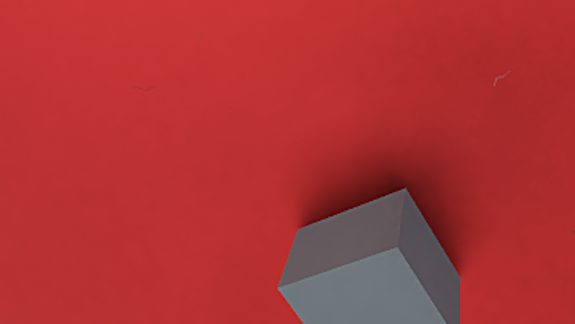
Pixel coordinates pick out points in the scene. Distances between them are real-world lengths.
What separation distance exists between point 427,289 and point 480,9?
7.7 cm

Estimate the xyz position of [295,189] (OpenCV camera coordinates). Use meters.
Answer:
(0.002, 0.009, 0.219)

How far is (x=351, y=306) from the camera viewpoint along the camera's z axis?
7.88 inches

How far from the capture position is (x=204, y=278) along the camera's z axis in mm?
248

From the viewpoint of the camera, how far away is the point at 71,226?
9.81 inches

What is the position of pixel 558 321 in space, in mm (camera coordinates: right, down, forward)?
(87, 51, 223)

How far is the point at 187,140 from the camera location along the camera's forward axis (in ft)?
0.71

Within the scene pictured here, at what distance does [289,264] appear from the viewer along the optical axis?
0.690 feet

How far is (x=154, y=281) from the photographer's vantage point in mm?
254

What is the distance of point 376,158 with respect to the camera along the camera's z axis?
20.6cm

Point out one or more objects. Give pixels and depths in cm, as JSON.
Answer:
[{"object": "block", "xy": [373, 284], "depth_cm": 19.4}]

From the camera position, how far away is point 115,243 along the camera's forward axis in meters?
0.25
